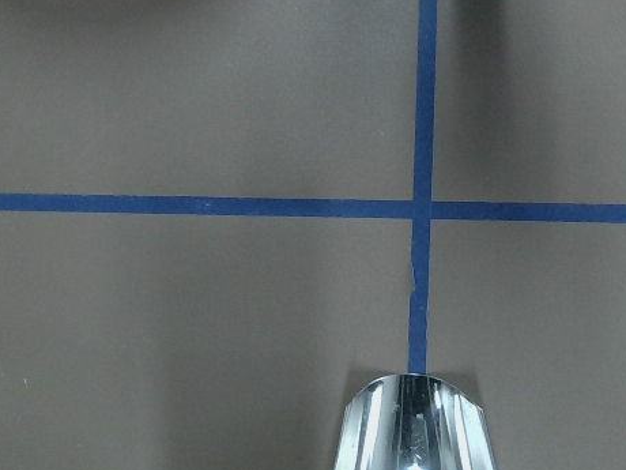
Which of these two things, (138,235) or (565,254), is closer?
(565,254)

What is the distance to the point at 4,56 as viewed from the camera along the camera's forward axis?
0.372m

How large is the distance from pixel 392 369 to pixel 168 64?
0.210m

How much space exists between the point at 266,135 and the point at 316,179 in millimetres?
37

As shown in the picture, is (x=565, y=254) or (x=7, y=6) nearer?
(x=565, y=254)

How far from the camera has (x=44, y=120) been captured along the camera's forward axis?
1.205ft

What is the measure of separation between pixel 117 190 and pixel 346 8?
162mm

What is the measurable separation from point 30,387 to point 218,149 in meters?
0.172

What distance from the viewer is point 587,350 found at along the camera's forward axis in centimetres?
32.8

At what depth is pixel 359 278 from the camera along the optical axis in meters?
0.343

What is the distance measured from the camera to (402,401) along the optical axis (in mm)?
322

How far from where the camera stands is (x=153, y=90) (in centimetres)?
36.1

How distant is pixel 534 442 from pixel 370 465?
0.298 ft

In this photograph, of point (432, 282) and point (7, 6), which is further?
point (7, 6)

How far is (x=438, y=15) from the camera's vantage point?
0.347m

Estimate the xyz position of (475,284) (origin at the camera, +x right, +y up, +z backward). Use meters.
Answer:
(0.088, -0.026, -0.336)

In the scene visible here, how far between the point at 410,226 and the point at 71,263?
0.191 meters

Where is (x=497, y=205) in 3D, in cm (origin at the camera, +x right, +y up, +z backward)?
(10.0, 1.6, -33.7)

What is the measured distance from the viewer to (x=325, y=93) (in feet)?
1.150

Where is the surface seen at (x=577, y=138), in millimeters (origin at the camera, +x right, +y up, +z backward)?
(142, 52, -334)

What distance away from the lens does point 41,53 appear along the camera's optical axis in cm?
37.0
